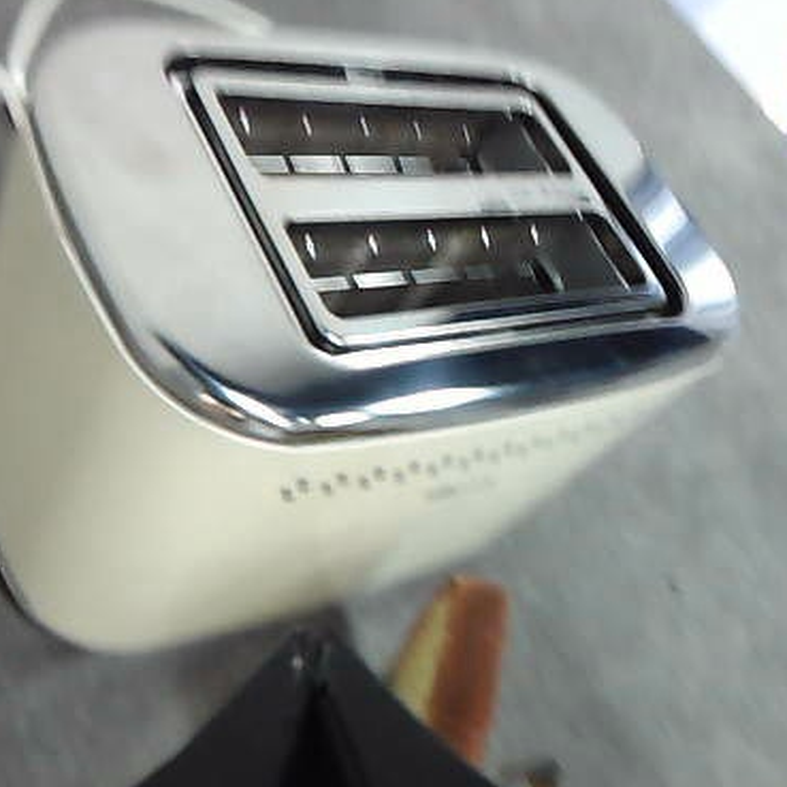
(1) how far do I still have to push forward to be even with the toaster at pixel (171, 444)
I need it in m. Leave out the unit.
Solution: 0.129
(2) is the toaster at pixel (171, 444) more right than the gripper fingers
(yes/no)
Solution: no
